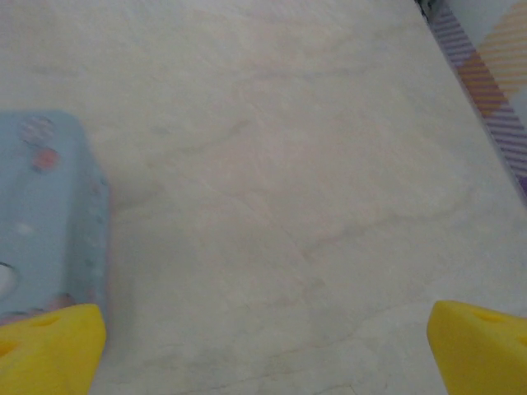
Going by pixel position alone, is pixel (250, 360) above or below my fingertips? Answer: Below
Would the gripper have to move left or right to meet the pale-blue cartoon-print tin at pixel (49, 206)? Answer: Left
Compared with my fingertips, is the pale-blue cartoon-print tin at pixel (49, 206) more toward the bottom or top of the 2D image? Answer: Top
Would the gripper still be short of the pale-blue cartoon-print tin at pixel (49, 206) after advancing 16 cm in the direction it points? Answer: No
